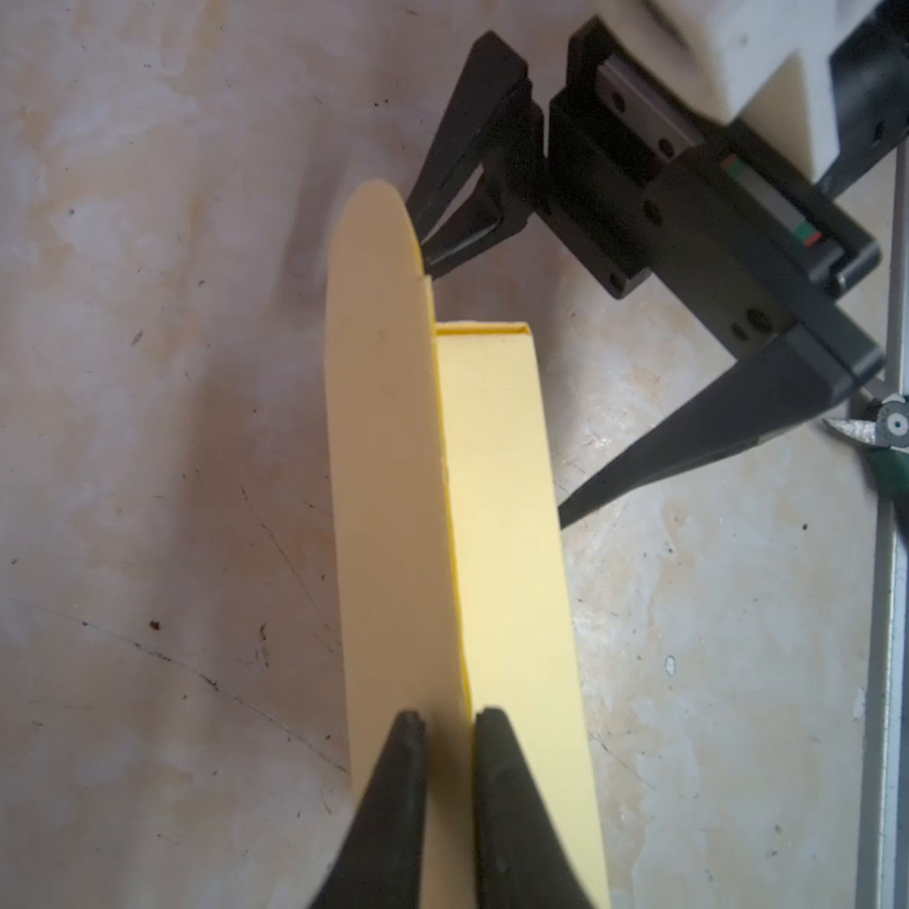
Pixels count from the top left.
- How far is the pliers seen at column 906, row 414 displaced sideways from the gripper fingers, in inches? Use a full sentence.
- The horizontal offset in the image from the tool tip to the pliers seen at column 906, row 414 is 9.2 inches to the right.
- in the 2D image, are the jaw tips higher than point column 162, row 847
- Yes.
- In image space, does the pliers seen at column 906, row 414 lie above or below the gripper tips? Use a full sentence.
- The pliers seen at column 906, row 414 appears above the gripper tips in the image.
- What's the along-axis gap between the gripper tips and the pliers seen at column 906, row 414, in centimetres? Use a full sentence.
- The approach-axis offset between the TCP and the pliers seen at column 906, row 414 is 17.4 centimetres.
